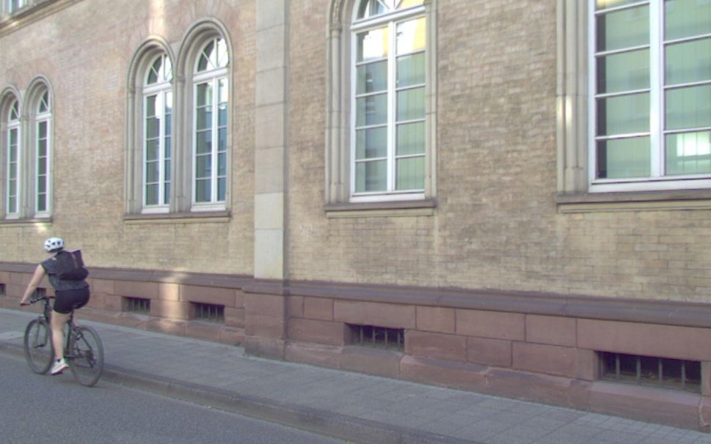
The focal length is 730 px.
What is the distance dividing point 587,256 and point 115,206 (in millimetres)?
8268

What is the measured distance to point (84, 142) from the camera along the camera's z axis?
12.8 meters

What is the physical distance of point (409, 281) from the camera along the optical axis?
7.63 m

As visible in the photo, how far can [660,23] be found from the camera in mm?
6233

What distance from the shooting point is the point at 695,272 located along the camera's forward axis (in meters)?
5.81

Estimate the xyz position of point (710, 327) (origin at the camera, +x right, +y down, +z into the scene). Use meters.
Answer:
(2.67, 0.77, 5.64)

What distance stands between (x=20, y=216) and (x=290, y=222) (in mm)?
8273

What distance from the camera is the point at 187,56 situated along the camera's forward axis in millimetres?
10949

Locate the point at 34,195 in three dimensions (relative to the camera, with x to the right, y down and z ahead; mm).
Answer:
(-6499, -525, 14557)

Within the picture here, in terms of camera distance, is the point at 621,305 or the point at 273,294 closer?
the point at 621,305

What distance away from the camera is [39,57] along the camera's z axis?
14.1 m

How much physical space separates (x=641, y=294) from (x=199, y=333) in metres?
6.23

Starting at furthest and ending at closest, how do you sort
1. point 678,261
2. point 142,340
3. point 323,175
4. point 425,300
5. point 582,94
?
1. point 142,340
2. point 323,175
3. point 425,300
4. point 582,94
5. point 678,261

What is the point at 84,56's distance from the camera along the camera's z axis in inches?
507

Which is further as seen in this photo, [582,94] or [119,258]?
[119,258]

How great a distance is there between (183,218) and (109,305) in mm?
3194

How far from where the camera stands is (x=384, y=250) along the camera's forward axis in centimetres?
783

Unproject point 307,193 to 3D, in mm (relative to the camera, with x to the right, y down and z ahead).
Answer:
(-582, -330, 8643)

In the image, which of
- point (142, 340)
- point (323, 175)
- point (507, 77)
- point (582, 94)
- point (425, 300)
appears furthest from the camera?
point (142, 340)

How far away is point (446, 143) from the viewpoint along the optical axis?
7.36 meters

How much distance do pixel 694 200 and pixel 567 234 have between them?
1073 mm

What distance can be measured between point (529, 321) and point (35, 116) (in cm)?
1171

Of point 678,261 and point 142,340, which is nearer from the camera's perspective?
point 678,261
